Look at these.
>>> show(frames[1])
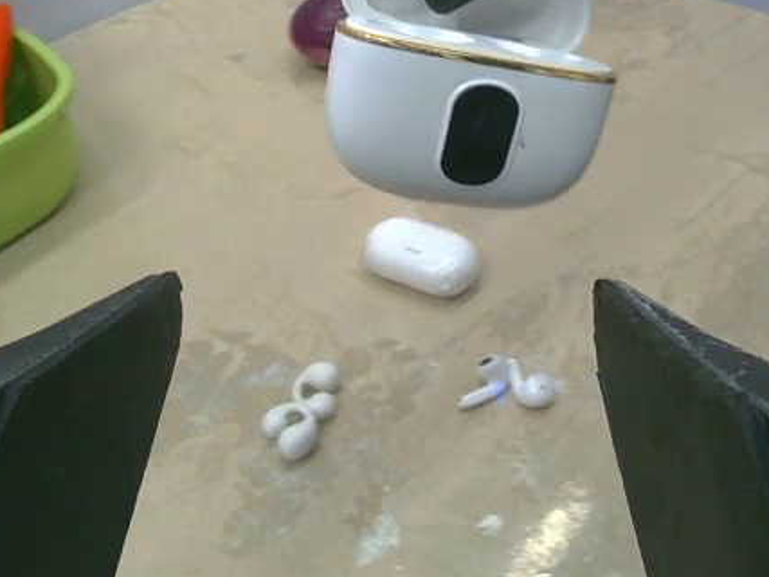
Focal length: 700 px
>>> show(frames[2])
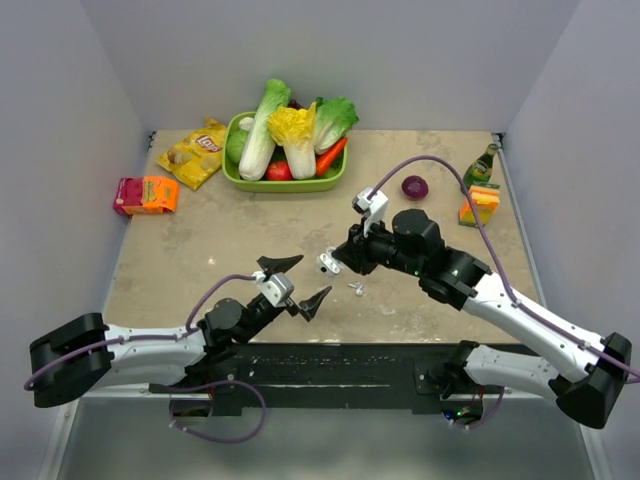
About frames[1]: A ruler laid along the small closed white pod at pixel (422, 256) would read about 6.6 centimetres.
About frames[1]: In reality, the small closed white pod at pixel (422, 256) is 3.8 centimetres wide.
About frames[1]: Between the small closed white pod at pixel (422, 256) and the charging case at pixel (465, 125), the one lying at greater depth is the small closed white pod.
